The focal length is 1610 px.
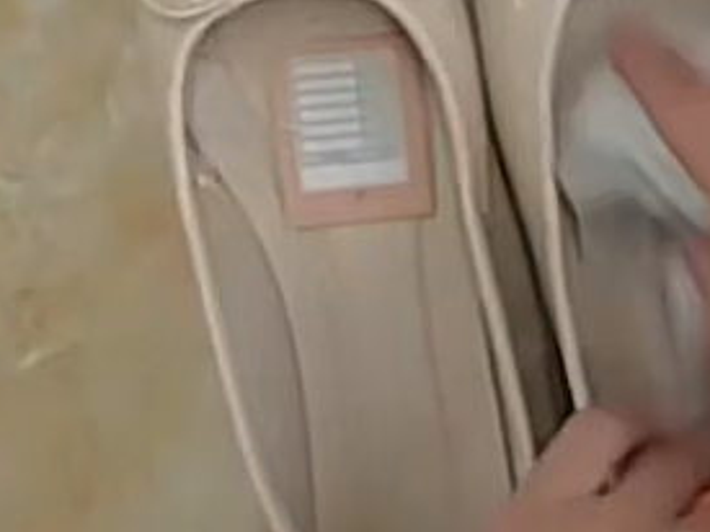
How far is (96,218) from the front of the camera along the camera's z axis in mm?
445

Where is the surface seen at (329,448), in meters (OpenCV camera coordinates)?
(-0.007, 0.048, 0.429)

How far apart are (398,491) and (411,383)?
2.9 centimetres

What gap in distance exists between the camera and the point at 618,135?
15.35 inches

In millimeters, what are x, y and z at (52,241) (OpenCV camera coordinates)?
(-83, -7, 444)

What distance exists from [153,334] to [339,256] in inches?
2.21

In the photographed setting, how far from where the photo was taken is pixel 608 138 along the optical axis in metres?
0.391

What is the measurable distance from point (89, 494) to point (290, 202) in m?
0.097

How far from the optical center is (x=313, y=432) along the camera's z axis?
429 mm

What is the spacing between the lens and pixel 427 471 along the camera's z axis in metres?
0.429

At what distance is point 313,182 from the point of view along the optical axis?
432 mm

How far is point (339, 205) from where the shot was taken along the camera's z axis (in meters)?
0.432

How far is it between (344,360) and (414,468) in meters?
0.034

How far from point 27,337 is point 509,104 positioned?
0.146 metres

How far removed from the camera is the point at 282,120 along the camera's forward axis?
1.417ft

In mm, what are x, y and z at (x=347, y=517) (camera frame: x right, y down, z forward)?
(-2, 67, 427)

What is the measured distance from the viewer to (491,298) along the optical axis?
0.432 m
